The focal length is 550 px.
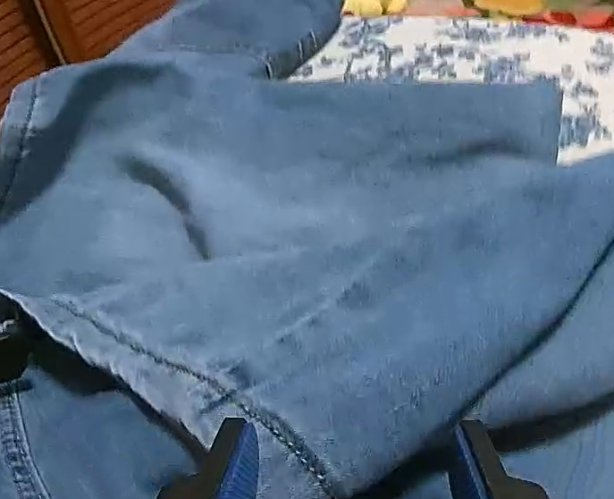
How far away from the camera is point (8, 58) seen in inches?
29.66

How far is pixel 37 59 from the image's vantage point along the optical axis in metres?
0.797

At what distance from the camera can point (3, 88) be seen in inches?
29.99

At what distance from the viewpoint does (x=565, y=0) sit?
1146 mm

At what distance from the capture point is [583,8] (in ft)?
3.612

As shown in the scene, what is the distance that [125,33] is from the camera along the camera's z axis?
2.996ft
